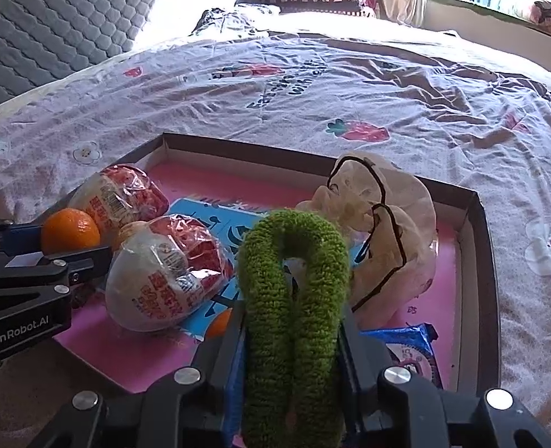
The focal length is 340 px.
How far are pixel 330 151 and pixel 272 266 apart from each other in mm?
265

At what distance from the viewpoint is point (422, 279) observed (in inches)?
6.27

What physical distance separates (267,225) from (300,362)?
5.0cm

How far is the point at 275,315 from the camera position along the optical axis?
0.326 feet

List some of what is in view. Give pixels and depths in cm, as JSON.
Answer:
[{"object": "tray", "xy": [477, 257], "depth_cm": 19.7}]

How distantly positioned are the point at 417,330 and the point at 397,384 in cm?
8.5

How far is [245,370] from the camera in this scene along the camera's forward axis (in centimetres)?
9.2

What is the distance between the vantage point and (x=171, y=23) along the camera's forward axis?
103.5 centimetres

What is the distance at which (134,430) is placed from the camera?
0.062 m

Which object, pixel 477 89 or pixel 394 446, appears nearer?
pixel 394 446

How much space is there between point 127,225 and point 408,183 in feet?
0.588

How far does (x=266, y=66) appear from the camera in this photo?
0.583 meters

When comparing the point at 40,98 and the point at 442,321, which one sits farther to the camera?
the point at 40,98

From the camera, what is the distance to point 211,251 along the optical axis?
0.178m

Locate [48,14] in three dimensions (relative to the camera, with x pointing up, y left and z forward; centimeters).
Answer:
(51.6, 57.4, 59.2)

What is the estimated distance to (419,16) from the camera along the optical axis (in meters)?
1.993

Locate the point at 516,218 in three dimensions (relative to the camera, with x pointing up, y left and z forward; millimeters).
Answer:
(5, -221, 258)

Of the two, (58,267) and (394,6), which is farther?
(394,6)
